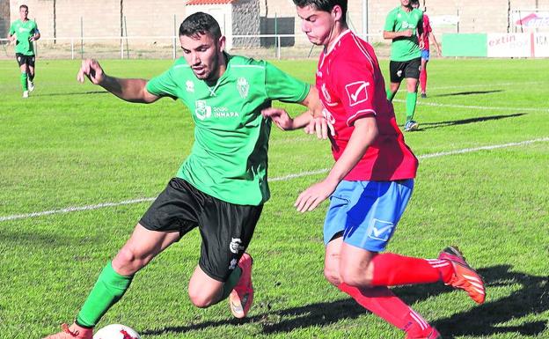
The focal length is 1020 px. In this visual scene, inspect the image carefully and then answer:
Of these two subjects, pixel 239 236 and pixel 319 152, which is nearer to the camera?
pixel 239 236

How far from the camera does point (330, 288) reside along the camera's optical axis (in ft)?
20.3

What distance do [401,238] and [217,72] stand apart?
9.53 ft

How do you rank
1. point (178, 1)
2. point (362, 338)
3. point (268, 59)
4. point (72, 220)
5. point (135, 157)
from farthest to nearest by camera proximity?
point (178, 1)
point (268, 59)
point (135, 157)
point (72, 220)
point (362, 338)

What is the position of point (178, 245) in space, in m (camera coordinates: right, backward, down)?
(-0.71, -7.50, 0.56)

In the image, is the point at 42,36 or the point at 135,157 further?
the point at 42,36

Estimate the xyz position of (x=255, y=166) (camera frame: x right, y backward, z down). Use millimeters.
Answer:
(-98, -5301, -14)

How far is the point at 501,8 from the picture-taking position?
54031mm

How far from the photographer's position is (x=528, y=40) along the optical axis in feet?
141

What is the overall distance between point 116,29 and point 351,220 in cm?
6046

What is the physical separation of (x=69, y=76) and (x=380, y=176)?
1029 inches

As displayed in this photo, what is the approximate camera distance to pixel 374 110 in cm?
443

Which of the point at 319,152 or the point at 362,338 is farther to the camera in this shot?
the point at 319,152

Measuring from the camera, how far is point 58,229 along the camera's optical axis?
8031mm

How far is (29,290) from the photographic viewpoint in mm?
6094

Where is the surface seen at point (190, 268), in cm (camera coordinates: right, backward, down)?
(-55, -671, 65)

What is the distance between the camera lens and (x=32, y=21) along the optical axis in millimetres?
22969

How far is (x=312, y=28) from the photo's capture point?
4730mm

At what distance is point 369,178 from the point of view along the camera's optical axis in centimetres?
489

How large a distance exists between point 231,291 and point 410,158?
1202 mm

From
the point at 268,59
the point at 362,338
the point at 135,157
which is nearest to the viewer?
the point at 362,338

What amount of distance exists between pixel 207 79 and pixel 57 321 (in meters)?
1.53

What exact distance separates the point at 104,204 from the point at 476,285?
479 cm
